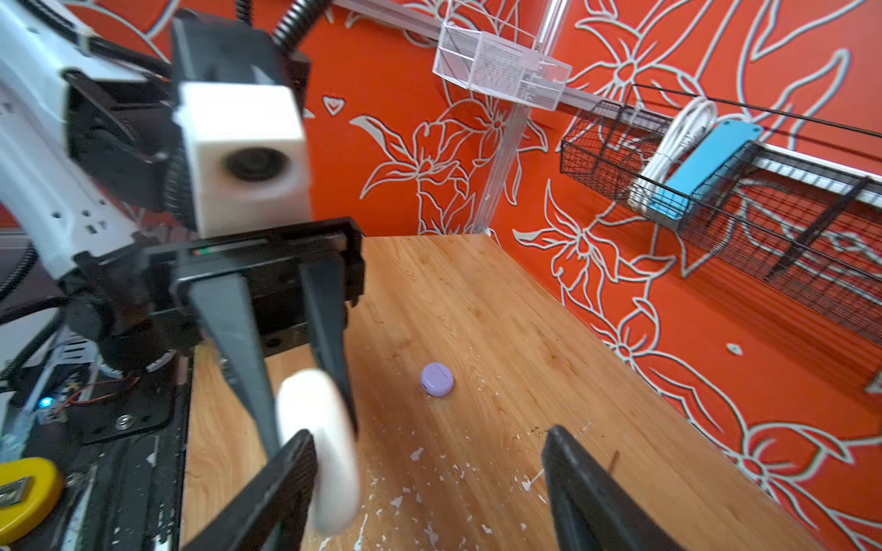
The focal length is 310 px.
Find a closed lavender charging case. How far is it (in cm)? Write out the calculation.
Location: (438, 379)
Endpoints: (427, 365), (447, 394)
Span in the image = √((447 - 427)² + (394 - 365)²) = 35 px
Physical span ≈ 4.8 cm
Distance from the camera = focal length × physical span / span in the image = 310 × 4.8 / 35 = 42.5 cm
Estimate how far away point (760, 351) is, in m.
0.48
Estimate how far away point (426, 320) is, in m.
0.57
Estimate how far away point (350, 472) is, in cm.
10.3
